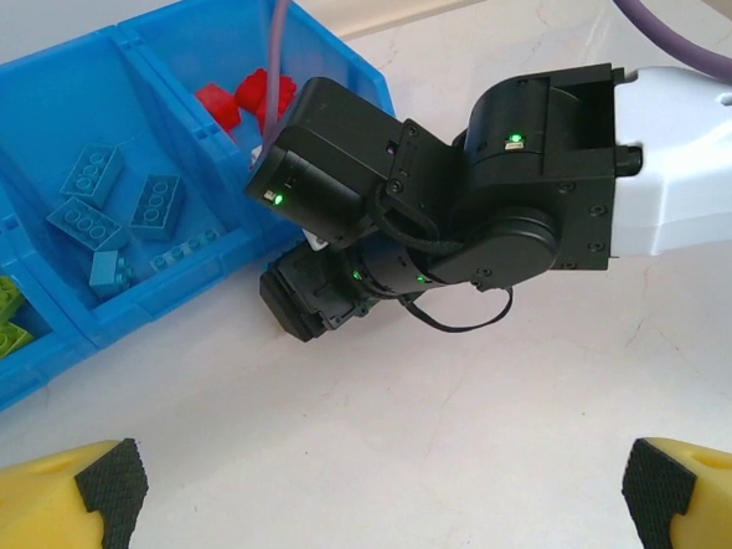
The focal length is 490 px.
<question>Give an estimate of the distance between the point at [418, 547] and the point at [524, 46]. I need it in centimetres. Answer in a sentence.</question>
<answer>A straight line from the point at [418, 547] to the point at [524, 46] would be 59.0 cm long.</answer>
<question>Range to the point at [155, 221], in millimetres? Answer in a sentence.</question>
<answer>From the lens, the point at [155, 221] is about 441 mm away.</answer>
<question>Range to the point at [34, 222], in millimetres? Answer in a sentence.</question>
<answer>The estimated depth of the point at [34, 222] from the camera is 370 mm.</answer>
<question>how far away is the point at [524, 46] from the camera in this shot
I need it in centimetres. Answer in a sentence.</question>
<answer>In this image, the depth of the point at [524, 46] is roughly 62.7 cm.</answer>
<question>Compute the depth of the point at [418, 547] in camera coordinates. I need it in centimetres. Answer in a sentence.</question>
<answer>Measured from the camera, the point at [418, 547] is 33.0 cm away.</answer>
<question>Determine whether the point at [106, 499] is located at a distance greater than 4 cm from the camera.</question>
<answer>yep</answer>
